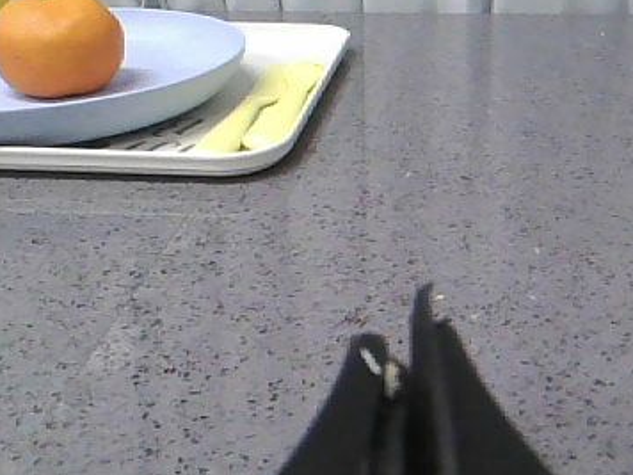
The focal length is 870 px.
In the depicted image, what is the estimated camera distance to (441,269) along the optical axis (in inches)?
13.35

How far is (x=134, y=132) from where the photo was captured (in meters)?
0.482

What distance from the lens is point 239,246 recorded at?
1.200 feet

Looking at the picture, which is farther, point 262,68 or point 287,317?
point 262,68

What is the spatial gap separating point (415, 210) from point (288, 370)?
0.124m

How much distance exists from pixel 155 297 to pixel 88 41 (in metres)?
0.225

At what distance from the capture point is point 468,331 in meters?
0.301

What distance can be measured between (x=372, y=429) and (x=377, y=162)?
35.6 cm

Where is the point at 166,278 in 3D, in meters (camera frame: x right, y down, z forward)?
(-0.057, 0.015, 0.345)

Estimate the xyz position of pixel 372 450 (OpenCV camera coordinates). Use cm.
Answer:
(0.5, 2.0, 8.5)

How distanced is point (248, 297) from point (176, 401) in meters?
0.060

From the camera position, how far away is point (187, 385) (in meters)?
0.285

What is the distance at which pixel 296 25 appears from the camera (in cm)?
65.0

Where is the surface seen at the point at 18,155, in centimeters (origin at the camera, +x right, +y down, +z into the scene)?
(-14.2, -4.0, 43.4)

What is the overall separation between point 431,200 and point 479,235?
40 millimetres

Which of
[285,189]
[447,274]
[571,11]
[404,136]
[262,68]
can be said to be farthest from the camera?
[571,11]

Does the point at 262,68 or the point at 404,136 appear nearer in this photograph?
the point at 404,136

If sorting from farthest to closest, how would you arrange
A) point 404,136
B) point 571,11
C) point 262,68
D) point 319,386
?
point 571,11 → point 262,68 → point 404,136 → point 319,386

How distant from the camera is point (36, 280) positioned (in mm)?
349

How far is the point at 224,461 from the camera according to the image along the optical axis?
25.2cm

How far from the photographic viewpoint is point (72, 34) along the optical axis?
49.7 centimetres

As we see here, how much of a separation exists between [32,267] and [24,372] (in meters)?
0.072

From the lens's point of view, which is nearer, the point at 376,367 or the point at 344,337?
the point at 376,367
